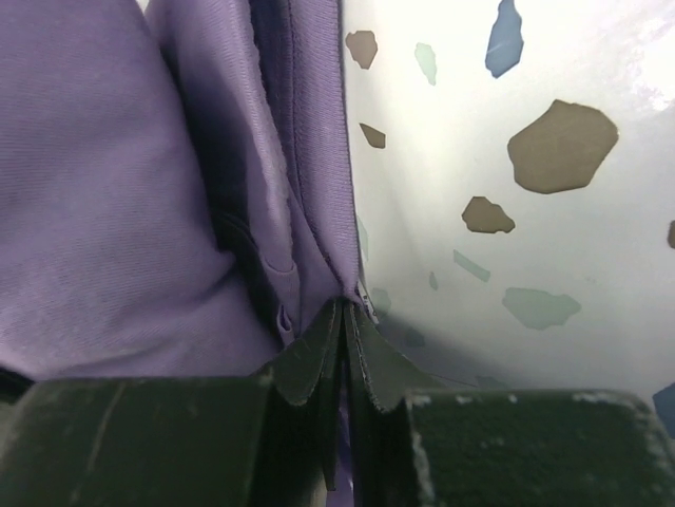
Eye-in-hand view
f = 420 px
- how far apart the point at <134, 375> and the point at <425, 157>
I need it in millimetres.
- approx. 89 millimetres
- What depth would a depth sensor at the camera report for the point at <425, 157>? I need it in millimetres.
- approx. 94 millimetres
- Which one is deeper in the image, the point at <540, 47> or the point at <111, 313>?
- the point at <111, 313>
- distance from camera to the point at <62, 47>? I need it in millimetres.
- approx. 91 millimetres
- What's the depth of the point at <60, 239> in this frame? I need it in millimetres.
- approx. 92 millimetres
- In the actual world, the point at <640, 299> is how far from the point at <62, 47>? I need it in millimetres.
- approx. 127 millimetres
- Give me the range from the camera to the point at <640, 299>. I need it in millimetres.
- approx. 68 millimetres
